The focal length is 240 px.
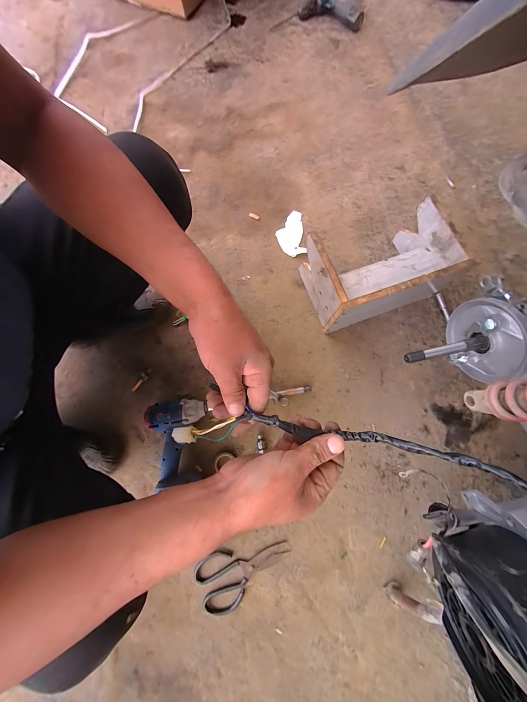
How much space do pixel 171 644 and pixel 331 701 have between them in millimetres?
342

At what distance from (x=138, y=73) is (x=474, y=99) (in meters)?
1.084

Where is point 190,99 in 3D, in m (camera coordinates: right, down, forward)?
(-0.239, -0.825, 0.785)

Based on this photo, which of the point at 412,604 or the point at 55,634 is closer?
the point at 55,634

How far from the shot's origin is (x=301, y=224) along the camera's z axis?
684mm

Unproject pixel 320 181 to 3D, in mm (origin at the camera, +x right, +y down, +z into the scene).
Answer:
(172, -507, 718)

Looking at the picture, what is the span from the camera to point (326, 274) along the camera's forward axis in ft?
1.604

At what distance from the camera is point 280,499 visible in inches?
8.33

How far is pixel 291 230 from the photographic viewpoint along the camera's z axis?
0.681 m

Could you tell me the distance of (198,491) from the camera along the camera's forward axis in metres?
0.234

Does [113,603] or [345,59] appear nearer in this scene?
[113,603]

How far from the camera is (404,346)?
0.615 meters

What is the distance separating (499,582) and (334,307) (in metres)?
0.431

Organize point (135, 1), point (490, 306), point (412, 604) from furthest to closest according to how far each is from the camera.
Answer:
point (135, 1) → point (412, 604) → point (490, 306)

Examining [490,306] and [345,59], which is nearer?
[490,306]

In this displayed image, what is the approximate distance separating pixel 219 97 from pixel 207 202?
420 millimetres

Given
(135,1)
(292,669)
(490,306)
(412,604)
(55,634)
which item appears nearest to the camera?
(55,634)

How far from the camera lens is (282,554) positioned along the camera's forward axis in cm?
52.5

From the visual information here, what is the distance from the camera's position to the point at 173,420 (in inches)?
20.61

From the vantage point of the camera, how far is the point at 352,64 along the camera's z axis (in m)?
0.820

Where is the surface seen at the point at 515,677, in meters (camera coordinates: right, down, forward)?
(0.155, 0.200, 0.147)

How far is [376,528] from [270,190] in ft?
3.046

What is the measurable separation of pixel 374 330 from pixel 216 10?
1.283 metres
